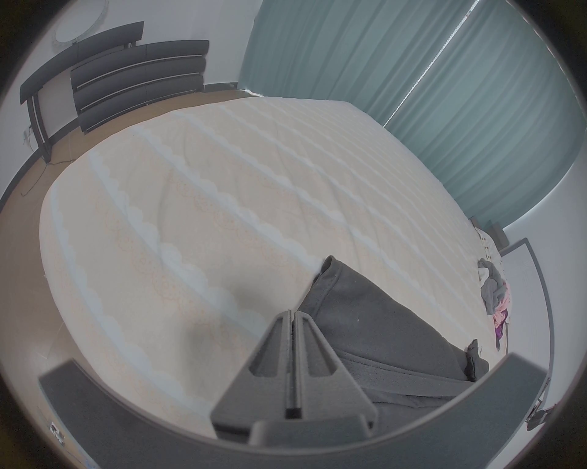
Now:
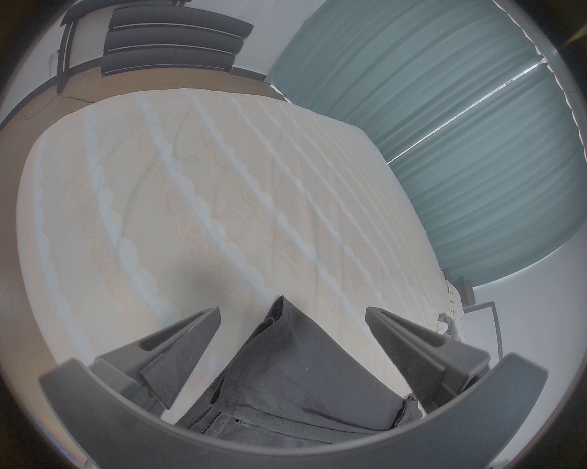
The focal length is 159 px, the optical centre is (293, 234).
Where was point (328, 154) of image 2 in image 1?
[325, 131]
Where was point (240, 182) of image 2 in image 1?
[255, 172]
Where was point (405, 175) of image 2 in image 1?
[405, 133]
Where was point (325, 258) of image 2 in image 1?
[354, 220]
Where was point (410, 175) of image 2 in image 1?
[409, 131]
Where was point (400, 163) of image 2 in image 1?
[396, 123]
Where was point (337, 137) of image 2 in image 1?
[328, 114]
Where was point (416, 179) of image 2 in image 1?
[416, 134]
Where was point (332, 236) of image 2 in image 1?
[354, 200]
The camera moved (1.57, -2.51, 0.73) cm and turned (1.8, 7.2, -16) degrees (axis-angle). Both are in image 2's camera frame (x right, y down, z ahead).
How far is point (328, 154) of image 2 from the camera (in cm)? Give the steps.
Same point in image 1: (325, 131)
Lens distortion: too large to triangulate
Depth by eye ≈ 37.9 cm
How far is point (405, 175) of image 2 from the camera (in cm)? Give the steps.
Same point in image 1: (405, 133)
Lens distortion: too large to triangulate
Depth by eye ≈ 114.5 cm
